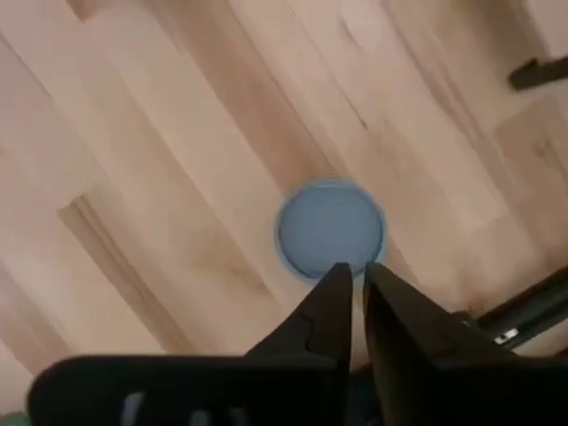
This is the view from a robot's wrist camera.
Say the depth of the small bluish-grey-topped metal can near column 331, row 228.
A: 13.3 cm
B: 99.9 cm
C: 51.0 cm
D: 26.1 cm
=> D
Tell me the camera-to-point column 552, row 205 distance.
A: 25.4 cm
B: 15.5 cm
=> A
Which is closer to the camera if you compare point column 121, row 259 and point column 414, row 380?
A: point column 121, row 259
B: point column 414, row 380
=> B
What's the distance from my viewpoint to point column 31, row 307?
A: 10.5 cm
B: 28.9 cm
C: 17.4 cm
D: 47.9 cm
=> B
